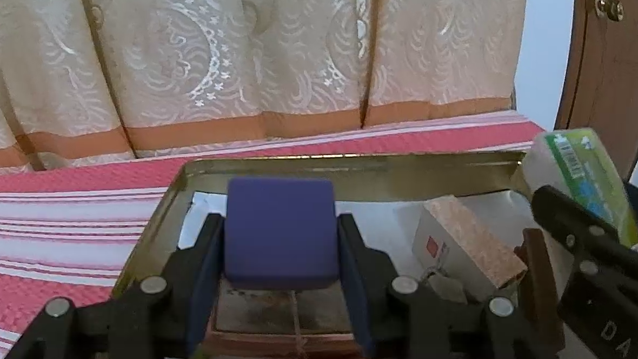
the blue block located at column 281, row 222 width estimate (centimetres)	3.8
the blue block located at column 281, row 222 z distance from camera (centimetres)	11.1
